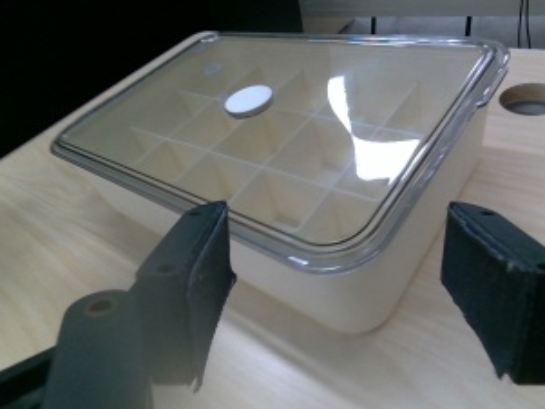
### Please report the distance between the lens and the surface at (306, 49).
Approx. 333 mm.

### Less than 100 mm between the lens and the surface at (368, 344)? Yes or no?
No.

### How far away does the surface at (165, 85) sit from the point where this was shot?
Approx. 381 mm.

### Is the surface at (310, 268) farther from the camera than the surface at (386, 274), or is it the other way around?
The surface at (386, 274).

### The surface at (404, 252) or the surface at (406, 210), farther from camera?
The surface at (404, 252).

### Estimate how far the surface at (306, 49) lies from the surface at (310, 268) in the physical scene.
Approx. 234 mm.

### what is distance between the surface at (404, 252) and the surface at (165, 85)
Approx. 284 mm.

